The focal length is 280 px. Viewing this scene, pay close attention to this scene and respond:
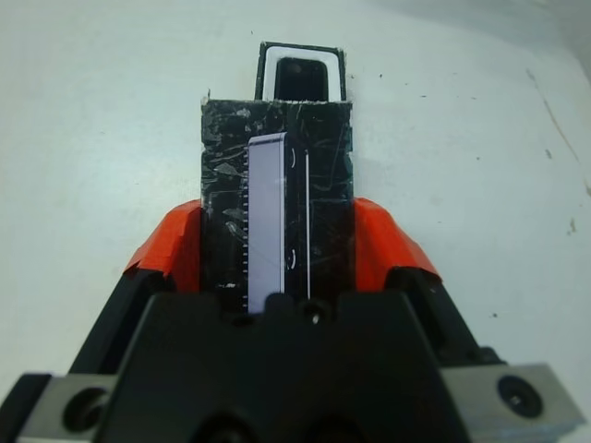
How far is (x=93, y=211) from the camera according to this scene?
15.6cm

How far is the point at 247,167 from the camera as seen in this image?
0.377 ft

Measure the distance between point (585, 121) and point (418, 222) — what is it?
16.9cm

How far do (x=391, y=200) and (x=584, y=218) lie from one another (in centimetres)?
12.4

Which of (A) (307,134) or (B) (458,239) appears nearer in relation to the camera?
(A) (307,134)

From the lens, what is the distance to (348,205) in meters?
0.114

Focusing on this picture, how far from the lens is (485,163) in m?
0.178

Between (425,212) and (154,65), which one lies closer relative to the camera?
(425,212)

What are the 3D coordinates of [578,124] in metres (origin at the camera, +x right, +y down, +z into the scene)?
(0.220, -0.079, 0.194)

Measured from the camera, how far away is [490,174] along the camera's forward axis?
0.574 ft

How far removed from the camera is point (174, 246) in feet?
0.289

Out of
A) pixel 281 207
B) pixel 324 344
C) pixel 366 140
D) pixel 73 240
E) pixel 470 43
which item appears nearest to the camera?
pixel 324 344

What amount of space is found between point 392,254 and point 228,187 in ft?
0.222

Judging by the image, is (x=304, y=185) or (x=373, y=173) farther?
(x=373, y=173)

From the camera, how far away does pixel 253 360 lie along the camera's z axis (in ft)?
0.159

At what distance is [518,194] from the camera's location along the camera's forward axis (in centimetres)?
17.1

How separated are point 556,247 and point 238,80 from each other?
0.226 metres

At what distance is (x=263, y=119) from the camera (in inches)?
4.64

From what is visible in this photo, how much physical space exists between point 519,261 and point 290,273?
0.464 feet

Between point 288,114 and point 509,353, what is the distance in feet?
0.522

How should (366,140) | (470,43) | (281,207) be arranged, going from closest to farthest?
(281,207), (366,140), (470,43)

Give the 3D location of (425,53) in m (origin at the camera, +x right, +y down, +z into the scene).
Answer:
(0.113, -0.138, 0.212)

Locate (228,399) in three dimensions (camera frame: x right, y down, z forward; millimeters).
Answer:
(-8, 26, 43)
